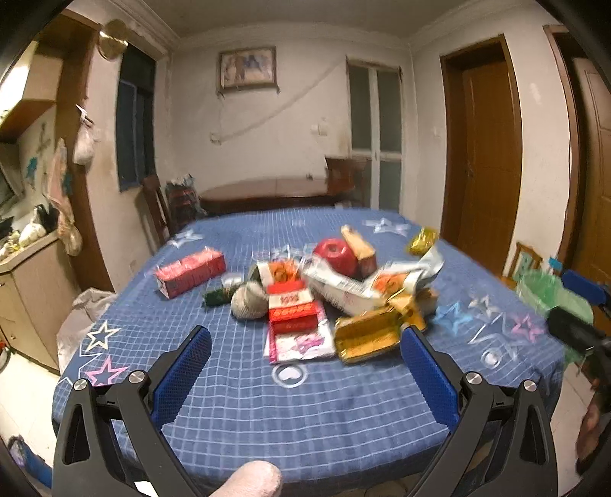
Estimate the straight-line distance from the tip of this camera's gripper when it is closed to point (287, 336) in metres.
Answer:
0.145

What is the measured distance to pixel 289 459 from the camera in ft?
0.443

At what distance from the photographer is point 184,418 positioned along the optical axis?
16.1 cm

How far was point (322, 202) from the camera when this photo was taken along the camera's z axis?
47.31 inches

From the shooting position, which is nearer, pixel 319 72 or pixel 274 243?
pixel 274 243

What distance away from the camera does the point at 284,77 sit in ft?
5.863

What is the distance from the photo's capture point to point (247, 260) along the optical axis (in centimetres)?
47.3

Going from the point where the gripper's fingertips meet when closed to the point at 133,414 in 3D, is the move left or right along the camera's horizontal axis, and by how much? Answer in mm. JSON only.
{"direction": "left", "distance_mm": 49}

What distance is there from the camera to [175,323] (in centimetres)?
29.0

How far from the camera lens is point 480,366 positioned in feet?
0.637

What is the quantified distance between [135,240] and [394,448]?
1.924 meters

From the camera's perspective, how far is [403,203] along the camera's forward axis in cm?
242.9

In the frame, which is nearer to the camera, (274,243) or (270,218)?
(274,243)

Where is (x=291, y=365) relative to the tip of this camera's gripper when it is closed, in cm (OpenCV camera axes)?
(-1.5, 7.7, 10.3)

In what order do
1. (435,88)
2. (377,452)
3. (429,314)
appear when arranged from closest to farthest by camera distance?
(377,452) → (429,314) → (435,88)

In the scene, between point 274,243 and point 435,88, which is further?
point 435,88

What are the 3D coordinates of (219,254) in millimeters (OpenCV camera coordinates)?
(-161, -12, 419)

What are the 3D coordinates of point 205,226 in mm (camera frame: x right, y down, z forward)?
(-332, -112, 724)

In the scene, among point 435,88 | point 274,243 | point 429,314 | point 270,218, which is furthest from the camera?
point 435,88

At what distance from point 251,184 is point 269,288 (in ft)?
5.287

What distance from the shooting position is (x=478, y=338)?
0.237 meters

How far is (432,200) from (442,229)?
0.332 m

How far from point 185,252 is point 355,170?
191.6cm

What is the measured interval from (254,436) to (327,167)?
2.316m

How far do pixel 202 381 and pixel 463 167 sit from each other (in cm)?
238.5

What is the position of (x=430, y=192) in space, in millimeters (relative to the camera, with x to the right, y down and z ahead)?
(1271, -690, 2084)

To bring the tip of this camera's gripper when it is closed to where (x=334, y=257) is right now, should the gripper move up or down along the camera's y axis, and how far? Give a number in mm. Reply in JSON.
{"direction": "up", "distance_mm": 38}
